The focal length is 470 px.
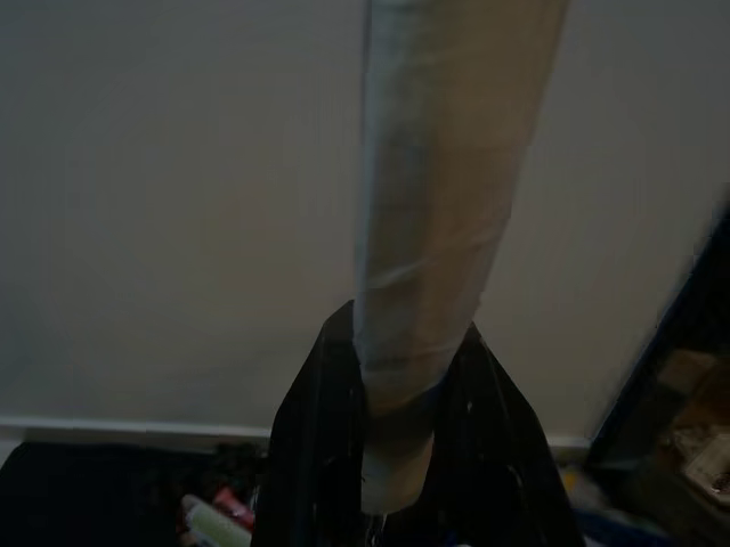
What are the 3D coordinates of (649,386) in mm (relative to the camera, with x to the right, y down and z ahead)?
(357, 148, 587)

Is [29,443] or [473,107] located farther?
[29,443]

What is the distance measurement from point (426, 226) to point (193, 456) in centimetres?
79.2

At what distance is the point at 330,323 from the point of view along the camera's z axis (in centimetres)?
8.2

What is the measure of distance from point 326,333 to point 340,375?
0.034 ft

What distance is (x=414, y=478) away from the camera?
0.095 meters

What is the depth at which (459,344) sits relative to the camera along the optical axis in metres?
0.074

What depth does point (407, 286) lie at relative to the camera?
0.063 meters

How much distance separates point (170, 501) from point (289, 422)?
75.1 centimetres

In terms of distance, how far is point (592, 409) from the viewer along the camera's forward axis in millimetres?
633

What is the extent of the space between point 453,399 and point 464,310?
0.051 ft

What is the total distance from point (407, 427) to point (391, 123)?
52 mm

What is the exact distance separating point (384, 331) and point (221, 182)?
1.325ft

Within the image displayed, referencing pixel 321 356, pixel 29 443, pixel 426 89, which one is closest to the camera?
pixel 426 89

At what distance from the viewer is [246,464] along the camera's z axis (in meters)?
0.703

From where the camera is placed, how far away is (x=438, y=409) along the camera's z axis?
0.264ft

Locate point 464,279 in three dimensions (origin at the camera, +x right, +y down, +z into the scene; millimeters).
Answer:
(13, 1, 64)

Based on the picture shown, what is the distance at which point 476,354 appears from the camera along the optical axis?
0.075 metres

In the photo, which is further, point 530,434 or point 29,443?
point 29,443

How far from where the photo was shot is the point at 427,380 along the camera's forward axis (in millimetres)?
74

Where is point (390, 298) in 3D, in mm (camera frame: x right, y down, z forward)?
(3, 4, 65)

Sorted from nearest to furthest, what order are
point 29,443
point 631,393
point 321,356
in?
1. point 321,356
2. point 631,393
3. point 29,443

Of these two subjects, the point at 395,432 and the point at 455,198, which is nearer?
the point at 455,198
